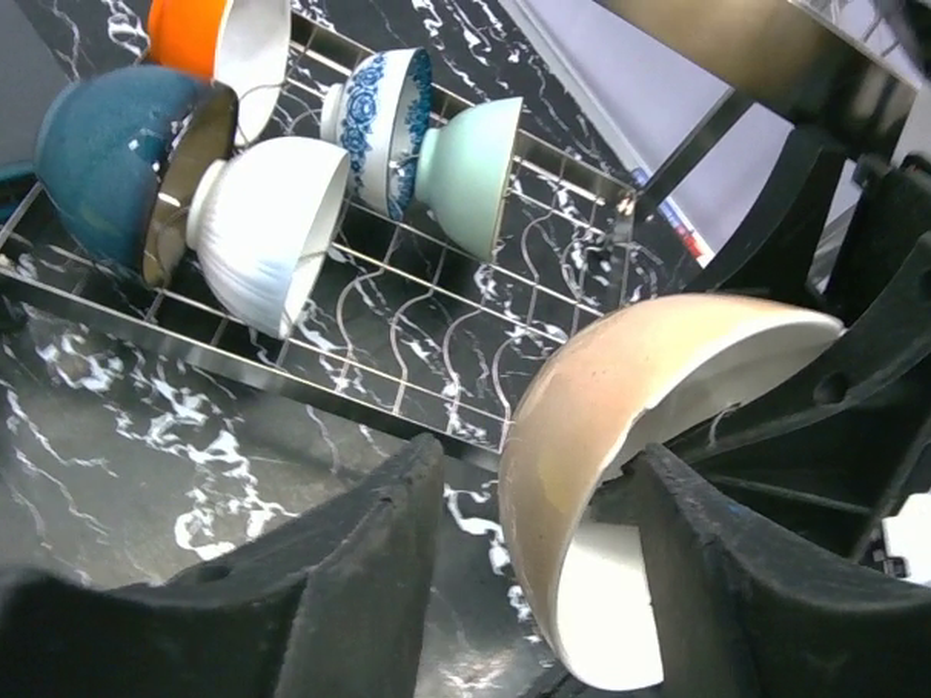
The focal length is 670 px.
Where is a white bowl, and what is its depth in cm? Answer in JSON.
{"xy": [272, 192], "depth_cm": 34.6}
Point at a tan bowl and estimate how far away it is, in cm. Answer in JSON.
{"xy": [675, 360], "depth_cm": 16.0}
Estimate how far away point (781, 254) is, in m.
0.207
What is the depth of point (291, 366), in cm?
45.5
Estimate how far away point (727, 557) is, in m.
0.083
